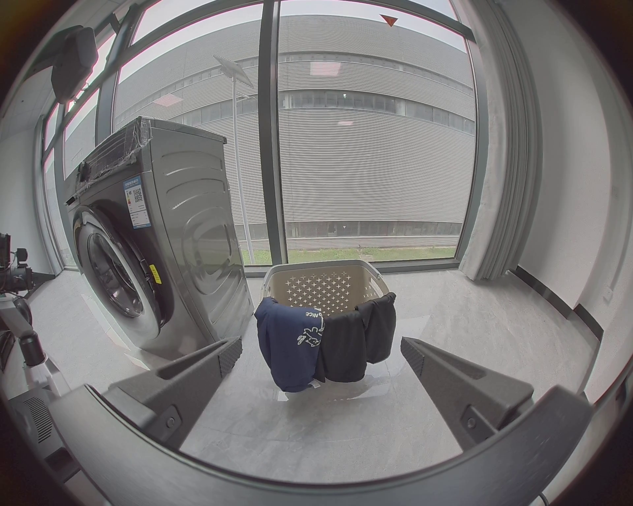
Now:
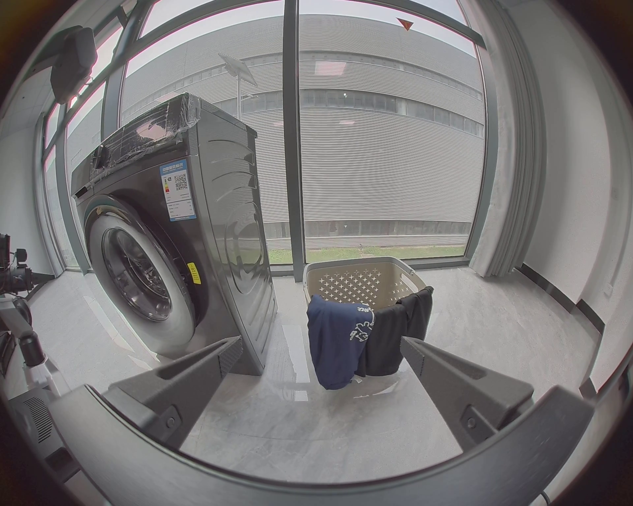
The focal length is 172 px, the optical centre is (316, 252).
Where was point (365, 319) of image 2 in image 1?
[313, 324]
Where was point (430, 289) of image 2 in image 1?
[391, 295]
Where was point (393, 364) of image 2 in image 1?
[356, 371]
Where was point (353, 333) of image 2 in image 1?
[301, 338]
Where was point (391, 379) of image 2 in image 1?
[357, 386]
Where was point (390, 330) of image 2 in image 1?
[346, 337]
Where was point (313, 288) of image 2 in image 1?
[278, 290]
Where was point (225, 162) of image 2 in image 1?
[183, 173]
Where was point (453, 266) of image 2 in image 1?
[442, 268]
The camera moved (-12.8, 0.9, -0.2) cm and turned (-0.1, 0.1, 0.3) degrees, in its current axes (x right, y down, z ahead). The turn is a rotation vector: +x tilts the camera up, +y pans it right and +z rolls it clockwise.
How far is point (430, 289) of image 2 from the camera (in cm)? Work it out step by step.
Match in image 1: (391, 295)
Lens distortion: too large to triangulate
Depth ≈ 44.7 cm
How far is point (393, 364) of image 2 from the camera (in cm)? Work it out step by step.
Match in image 1: (356, 371)
Lens distortion: too large to triangulate
Depth ≈ 47.9 cm
